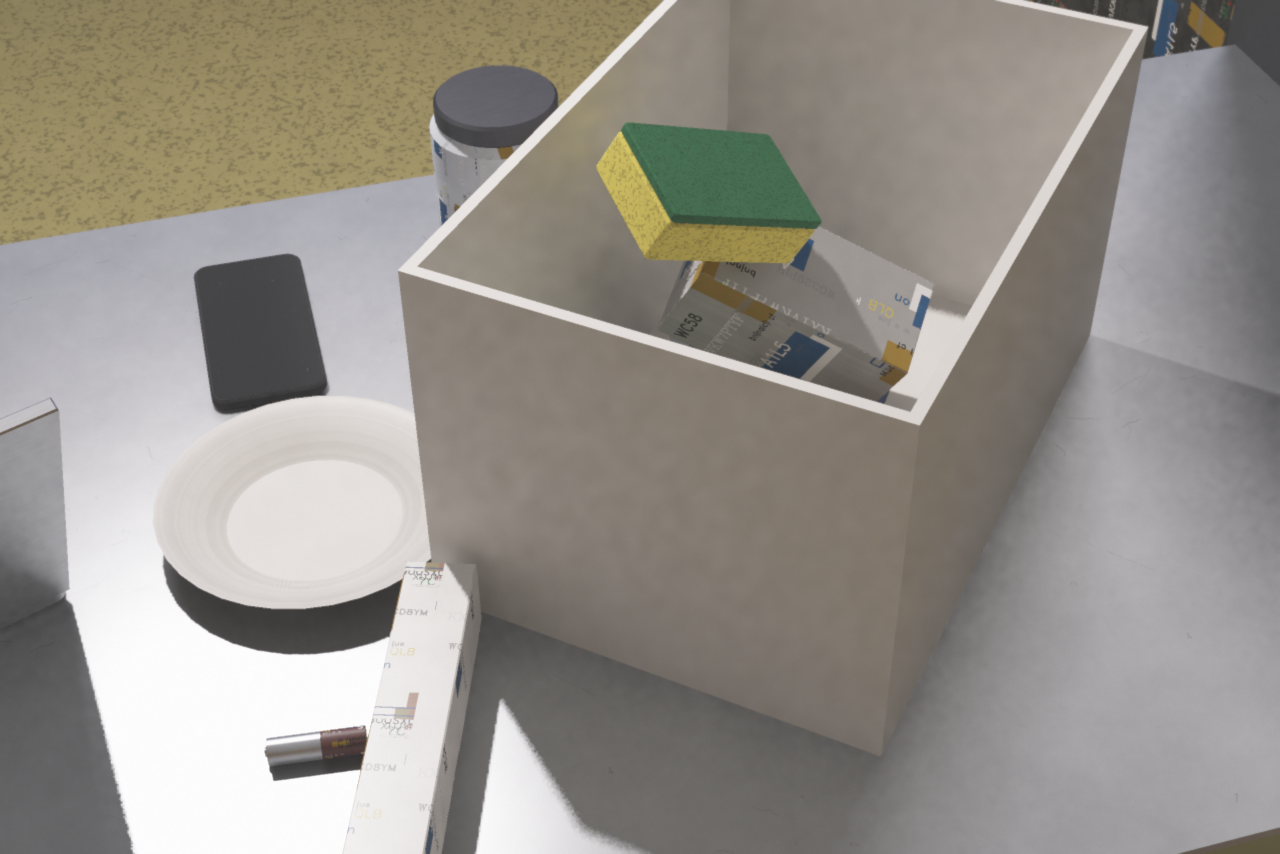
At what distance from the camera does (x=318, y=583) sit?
102.6 centimetres

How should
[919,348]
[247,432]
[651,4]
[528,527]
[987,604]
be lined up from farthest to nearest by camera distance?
1. [651,4]
2. [919,348]
3. [247,432]
4. [987,604]
5. [528,527]

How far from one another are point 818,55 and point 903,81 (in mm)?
56

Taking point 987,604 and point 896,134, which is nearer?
point 987,604

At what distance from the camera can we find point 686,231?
937 mm

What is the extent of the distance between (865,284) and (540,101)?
0.259 metres

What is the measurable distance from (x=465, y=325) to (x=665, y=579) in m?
0.163

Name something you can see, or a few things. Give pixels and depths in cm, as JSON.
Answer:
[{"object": "sponge", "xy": [707, 194], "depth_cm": 94.7}, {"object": "box", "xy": [806, 315], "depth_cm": 101.3}]

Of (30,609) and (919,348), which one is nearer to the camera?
(30,609)

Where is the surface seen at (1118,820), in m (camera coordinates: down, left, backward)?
(0.191, -0.233, -0.909)

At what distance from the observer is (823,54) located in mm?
1153

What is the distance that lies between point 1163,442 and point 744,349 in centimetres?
26.7

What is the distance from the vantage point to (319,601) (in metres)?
0.996

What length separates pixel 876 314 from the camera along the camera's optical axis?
1028mm

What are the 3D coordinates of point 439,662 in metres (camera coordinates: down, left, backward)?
(0.117, 0.100, -0.931)

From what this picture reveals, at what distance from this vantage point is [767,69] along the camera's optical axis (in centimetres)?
117.8

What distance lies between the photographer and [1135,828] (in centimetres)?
90.6

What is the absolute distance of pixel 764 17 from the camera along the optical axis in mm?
1156
